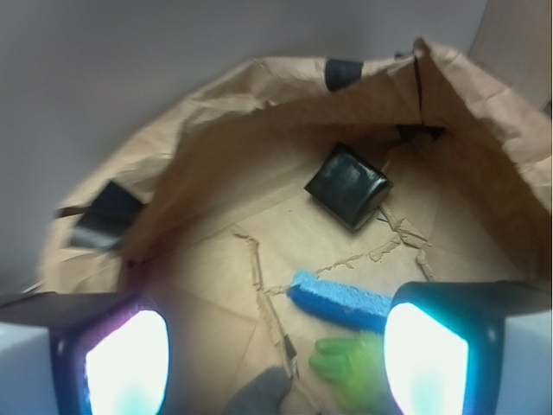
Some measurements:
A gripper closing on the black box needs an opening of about 1.9in.
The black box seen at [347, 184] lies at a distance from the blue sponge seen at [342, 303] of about 3.1in.
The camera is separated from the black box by 7.6in.
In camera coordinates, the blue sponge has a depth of 6.4in.
